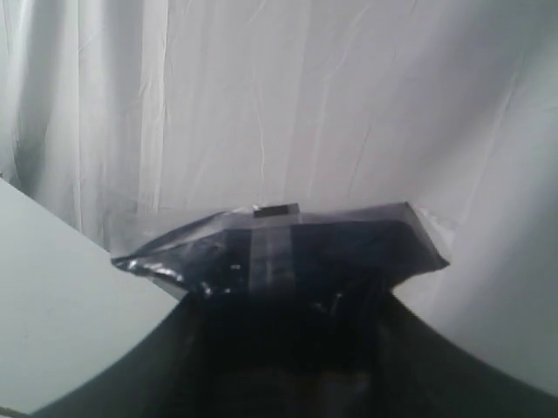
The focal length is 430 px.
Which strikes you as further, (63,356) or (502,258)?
(63,356)

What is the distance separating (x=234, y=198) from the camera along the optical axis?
2.312 feet

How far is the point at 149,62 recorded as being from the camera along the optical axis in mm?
724

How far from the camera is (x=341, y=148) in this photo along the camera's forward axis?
56.8 cm

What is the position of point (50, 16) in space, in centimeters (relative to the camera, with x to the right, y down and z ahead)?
(-43.0, -33.0, 82.0)

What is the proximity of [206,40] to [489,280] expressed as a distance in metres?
0.500

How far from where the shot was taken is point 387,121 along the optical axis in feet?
1.721

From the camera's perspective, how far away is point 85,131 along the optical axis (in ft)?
2.920

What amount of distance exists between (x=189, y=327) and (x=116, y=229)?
2.958 feet

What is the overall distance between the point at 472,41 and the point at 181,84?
1.428 ft

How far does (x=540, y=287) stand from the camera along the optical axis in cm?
46.4

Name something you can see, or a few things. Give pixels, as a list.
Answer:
- dark blue packet [279,247]

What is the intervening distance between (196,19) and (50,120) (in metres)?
0.507

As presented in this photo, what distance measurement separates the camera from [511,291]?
0.484m

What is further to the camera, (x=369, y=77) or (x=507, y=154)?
(x=369, y=77)

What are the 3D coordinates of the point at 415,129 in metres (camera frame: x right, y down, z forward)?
(0.162, -0.072, 0.508)

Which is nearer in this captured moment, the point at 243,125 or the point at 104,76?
the point at 243,125

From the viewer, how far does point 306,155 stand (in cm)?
60.2
